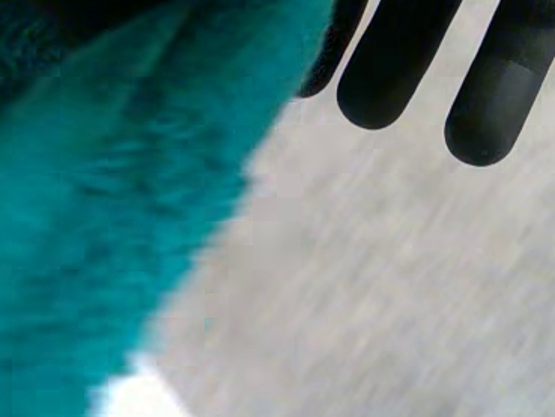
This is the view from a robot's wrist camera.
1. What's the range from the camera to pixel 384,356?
Approx. 0.70 metres
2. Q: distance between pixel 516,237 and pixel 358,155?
Approx. 0.19 metres
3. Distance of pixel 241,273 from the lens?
Approx. 0.71 metres
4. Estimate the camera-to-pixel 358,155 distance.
Approx. 0.66 metres
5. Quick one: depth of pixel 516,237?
Approx. 0.64 metres
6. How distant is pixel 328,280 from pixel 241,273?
Approx. 0.10 metres
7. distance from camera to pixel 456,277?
Approx. 0.66 metres
